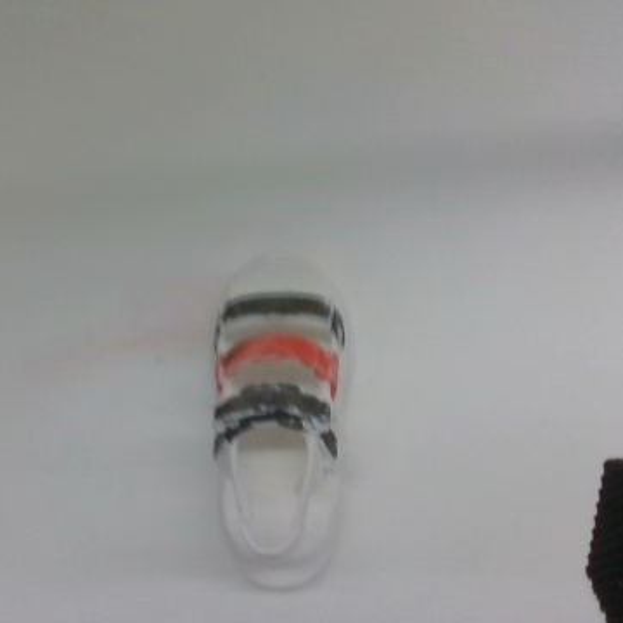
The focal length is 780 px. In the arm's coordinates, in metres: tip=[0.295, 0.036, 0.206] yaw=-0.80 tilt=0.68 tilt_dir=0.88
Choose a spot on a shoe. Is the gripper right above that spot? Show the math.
Shoe: at (277, 421)
Where the gripper would land: (309, 557)
Offset right in the image ≈ -0.010 m
Offset up in the image ≈ 0.046 m
Image right, in the arm's axes = (cos(yaw), sin(yaw)) = (cos(-0.80), sin(-0.80)) = (0.697, -0.717)
Image up, in the arm's axes = (-sin(yaw), cos(yaw)) = (0.717, 0.697)
Move = offset right × image right + offset up × image up = -0.010 × (0.697, -0.717) + 0.046 × (0.717, 0.697) = (0.026, 0.039) m
Target = tip + move = (0.295, 0.036) + (0.026, 0.039) = (0.321, 0.075) m
Length of the move = √(0.026² + 0.039²) = 0.047 m
Lined up (within 0.02 m)? 0.047 ≥ 0.02, so no
